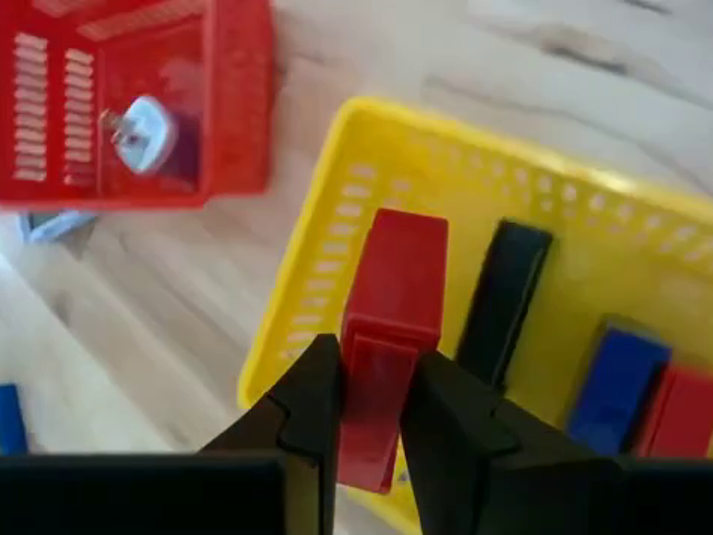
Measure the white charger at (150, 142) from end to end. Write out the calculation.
Physical span ≈ 3.0 cm
Edge pixels: (129, 107), (163, 164)
Span in the image = sqrt((163 - 129)^2 + (164 - 107)^2) = 66 px
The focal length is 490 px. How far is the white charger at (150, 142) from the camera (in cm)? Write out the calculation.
Distance from the camera = focal length * physical span / span in the image = 490 * 3.0 / 66 = 22.3 cm
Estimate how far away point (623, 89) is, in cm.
16.2
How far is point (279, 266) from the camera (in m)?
0.233
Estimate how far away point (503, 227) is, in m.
0.147
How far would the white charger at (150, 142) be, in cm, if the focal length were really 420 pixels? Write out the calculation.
Distance from the camera = focal length * physical span / span in the image = 420 * 3.0 / 66 = 19.1 cm
